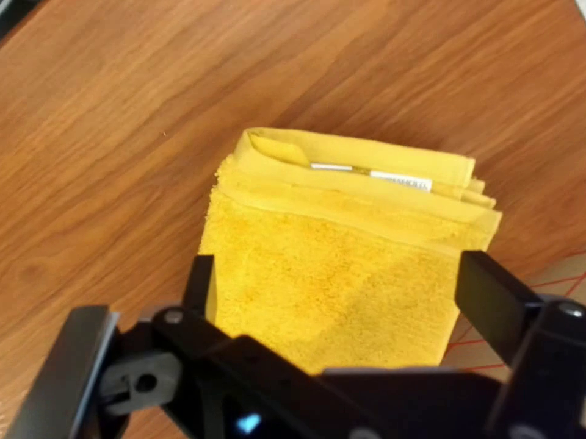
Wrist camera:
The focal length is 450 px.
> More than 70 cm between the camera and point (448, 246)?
no
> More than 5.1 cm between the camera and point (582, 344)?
yes
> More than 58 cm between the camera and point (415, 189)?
no
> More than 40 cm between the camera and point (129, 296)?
no
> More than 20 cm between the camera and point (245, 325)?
yes
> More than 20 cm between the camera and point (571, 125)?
yes
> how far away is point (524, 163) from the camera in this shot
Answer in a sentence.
The range from the camera to point (524, 163) is 30.2 cm.
